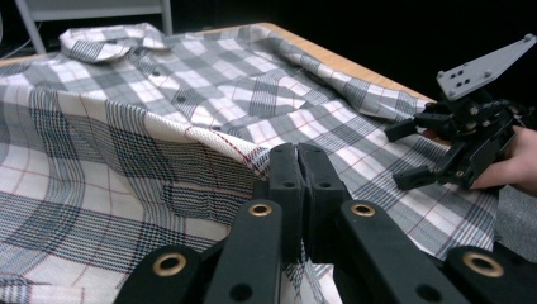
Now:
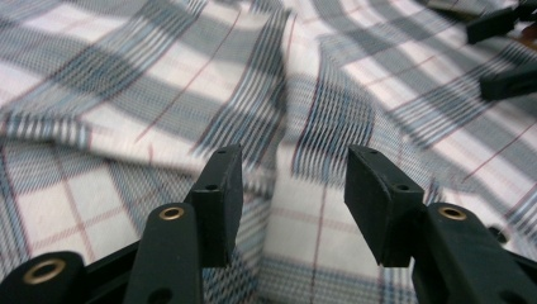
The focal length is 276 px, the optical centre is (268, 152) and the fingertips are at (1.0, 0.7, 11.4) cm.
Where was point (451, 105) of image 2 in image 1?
[376, 197]
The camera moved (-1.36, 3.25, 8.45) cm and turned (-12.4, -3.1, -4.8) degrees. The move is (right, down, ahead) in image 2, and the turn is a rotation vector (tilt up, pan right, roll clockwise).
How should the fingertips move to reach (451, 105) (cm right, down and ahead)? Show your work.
Same point in image 1: (376, 197)
Lens distortion: small
With the camera's turn undone = (376, 197) rotated by (12.4, 3.1, 4.8) degrees = (390, 147)
Parallax in x = 390 − 451 = -61 px
Pixels from centre = 390 − 268 = 122 px
Depth = (focal length × move right − pixels from centre × move ahead) / parallax = (276 × (-1.36) − 122 × 8.45) / (-61) = (-375.36 − 1030.9) / (-61) = -1406.26 / (-61) = 23.1 cm
Right of the camera ≈ 15.5 cm
Down from the camera ≈ -3.9 cm
From the fingertips = (right, down, depth) − fingertips = (15.5, -3.9, 23.1) − (1.0, 0.7, 11.4) = (14.5, -4.6, 11.7) cm
Between the fingers? no
